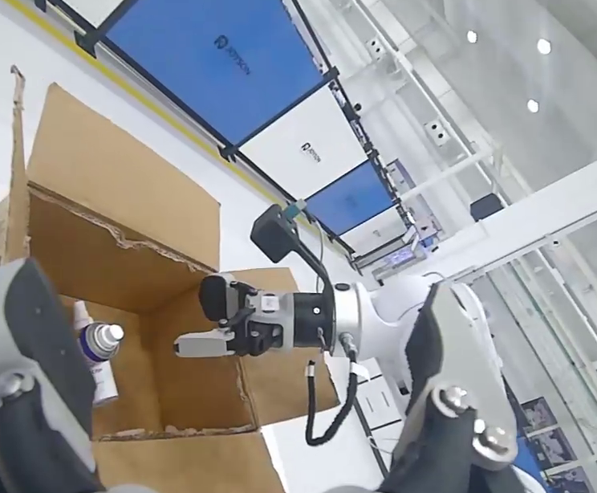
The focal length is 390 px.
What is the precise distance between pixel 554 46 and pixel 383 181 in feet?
10.377

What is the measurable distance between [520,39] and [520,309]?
384.6cm

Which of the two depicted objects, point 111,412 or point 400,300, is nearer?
point 400,300

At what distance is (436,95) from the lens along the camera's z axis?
6294 millimetres

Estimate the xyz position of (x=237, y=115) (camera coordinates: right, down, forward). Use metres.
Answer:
(-0.457, -0.984, 2.878)

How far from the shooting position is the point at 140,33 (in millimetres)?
2105

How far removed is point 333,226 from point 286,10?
2.720m

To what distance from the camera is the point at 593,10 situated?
4.749 meters

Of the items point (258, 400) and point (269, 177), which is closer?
point (258, 400)

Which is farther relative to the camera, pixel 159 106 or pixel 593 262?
pixel 593 262

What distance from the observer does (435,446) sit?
76mm

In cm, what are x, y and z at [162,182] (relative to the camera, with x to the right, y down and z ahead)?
(-18.1, -8.7, 49.8)

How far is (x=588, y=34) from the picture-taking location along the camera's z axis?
16.365 ft

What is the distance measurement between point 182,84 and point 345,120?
58.20 inches

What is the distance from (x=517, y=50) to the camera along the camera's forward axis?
5.688 m

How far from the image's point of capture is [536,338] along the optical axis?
6.162 m

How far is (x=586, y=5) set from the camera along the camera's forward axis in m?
4.780
